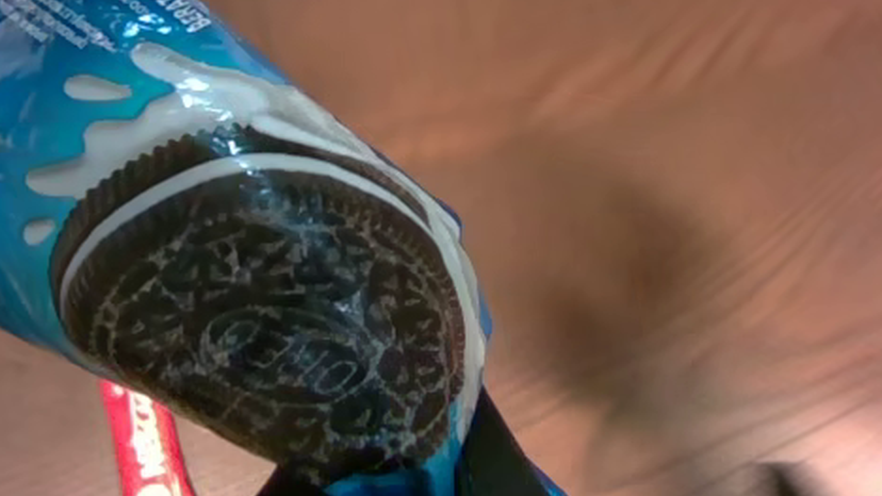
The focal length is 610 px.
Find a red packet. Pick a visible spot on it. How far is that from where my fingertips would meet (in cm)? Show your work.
Where the fingertips would meet: pixel (389, 408), depth ≈ 9.5 cm
Red packet: pixel (149, 436), depth ≈ 28.1 cm
Forward = object depth - fingertip depth = 28.1 - 9.5 = 18.6 cm
Right of the fingertips ≈ -11.3 cm
Down from the fingertips ≈ 7.9 cm
Distance = √(forward² + right² + down²) = √(18.6² + (-11.3)² + 7.9²) = 23.2 cm
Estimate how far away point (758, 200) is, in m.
0.445
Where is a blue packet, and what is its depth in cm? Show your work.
Pixel: (108, 187)
Edge pixels: (106, 377), (269, 62)
Size in the image = √((269 - 106)² + (377 - 62)²) = 355 px
Physical size ≈ 4.3 cm
Depth = focal length × physical size / size in the image = 610 × 4.3 / 355 = 7.4 cm
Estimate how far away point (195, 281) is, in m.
0.066
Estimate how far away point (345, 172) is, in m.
0.073
